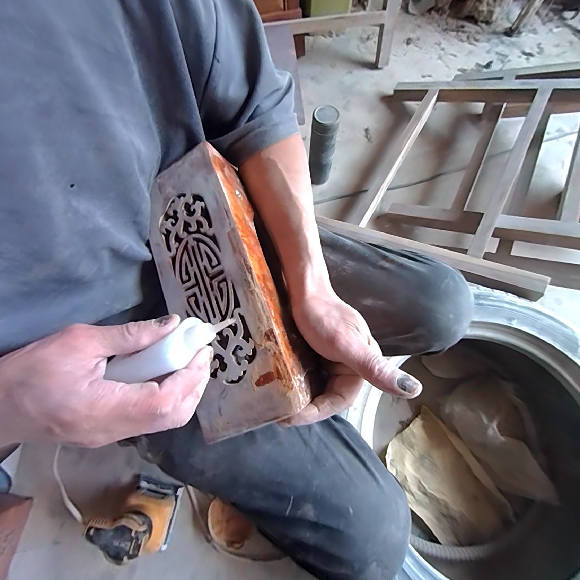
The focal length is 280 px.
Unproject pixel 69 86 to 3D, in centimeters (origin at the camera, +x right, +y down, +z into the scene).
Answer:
(-13.7, -12.6, 17.1)

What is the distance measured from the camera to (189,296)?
0.25 meters

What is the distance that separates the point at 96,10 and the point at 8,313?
0.720 ft

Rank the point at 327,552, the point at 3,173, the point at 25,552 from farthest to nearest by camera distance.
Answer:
the point at 25,552 → the point at 327,552 → the point at 3,173

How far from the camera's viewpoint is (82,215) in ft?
0.71

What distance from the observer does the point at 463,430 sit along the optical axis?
60.4 centimetres

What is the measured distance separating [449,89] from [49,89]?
1.07 meters

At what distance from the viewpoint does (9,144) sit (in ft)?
0.51

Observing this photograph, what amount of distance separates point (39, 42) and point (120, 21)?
6.1cm

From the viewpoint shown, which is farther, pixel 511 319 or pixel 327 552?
pixel 511 319

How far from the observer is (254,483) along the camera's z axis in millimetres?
271

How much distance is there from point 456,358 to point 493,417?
0.506ft

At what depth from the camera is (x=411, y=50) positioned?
1.08 metres

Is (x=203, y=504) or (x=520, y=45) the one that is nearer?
(x=203, y=504)

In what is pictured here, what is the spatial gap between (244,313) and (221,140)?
0.633 ft

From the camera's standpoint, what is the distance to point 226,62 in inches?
9.62

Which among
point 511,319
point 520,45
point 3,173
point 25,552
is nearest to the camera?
point 3,173

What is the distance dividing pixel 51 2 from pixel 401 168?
90.2 centimetres

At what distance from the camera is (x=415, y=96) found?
928 mm

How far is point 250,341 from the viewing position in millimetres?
227

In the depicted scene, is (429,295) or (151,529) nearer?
(429,295)

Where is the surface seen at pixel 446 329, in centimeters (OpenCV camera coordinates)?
(15.6, 3.9, 27.5)

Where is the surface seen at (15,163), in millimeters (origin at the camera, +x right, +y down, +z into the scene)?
(-160, -74, 162)
